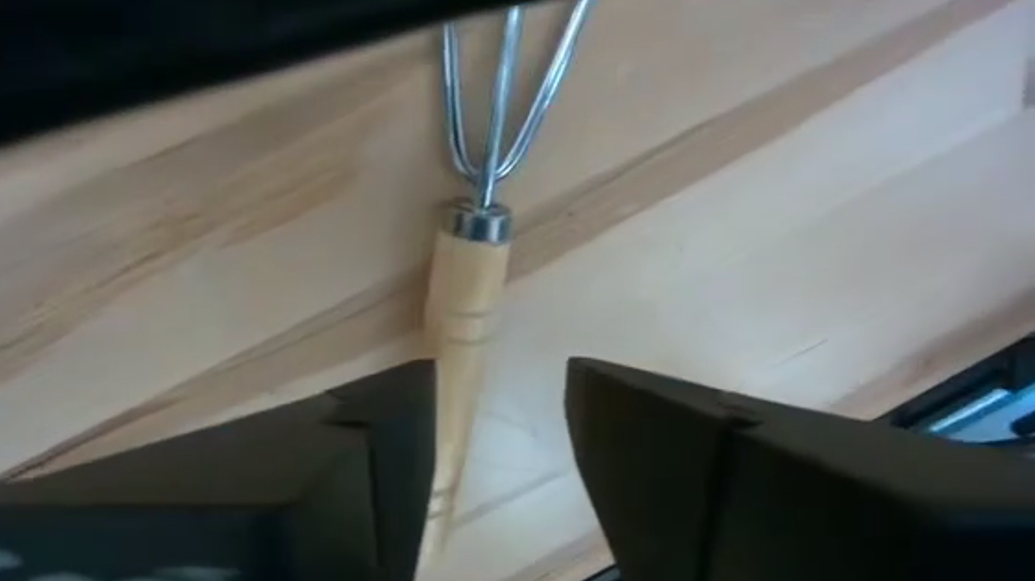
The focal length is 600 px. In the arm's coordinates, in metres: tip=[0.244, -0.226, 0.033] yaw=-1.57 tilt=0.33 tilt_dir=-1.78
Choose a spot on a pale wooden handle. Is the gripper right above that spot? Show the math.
Pale wooden handle: at (469, 266)
Going straight down, the gripper lands at: (437, 296)
Offset right in the picture ≈ 0.007 m
Offset up in the picture ≈ 0.008 m
Picture right, in the arm's axes = (cos(yaw), sin(yaw)) = (cos(-1.57), sin(-1.57)) = (0.001, -1.000)
Picture up, in the arm's axes = (-sin(yaw), cos(yaw)) = (1.000, 0.001)
Move = offset right × picture right + offset up × picture up = 0.007 × (0.001, -1.000) + 0.008 × (1.000, 0.001) = (0.008, -0.007) m
Target = tip + move = (0.244, -0.226) + (0.008, -0.007) = (0.252, -0.233) m
Length of the move = √(0.008² + (-0.007)²) = 0.011 m
Lined up (within 0.02 m)? 0.011 < 0.02, so yes
